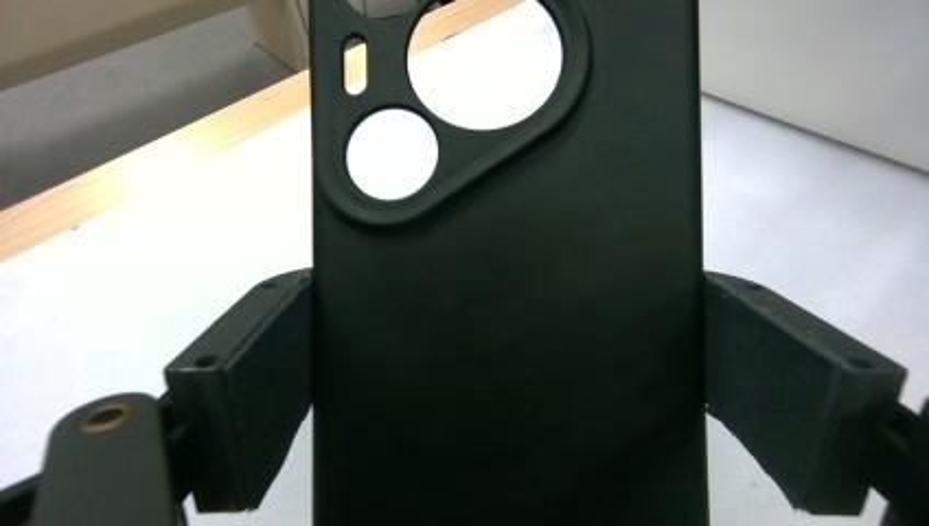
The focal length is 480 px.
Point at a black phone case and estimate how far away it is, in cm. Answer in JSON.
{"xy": [507, 292], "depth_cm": 8.5}
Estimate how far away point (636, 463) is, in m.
0.086
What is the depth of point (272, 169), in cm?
31.7
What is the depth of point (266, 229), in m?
0.279
